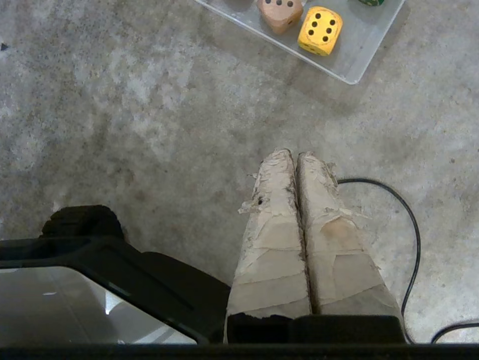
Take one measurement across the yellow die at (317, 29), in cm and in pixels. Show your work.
Real size ≈ 5.2 cm
Edges: (303, 24), (338, 37)
Size in the image = √((338 - 303)² + (37 - 24)²) = 37 px
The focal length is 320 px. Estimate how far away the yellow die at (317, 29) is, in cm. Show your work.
Distance from the camera = focal length × real size / size in the image = 320 × 5.2 / 37 = 45.0 cm
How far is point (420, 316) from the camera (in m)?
0.574
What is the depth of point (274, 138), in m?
0.519
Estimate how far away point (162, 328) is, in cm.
33.5
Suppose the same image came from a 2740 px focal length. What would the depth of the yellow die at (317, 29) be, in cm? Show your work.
Distance from the camera = focal length × real size / size in the image = 2740 × 5.2 / 37 = 385.1 cm
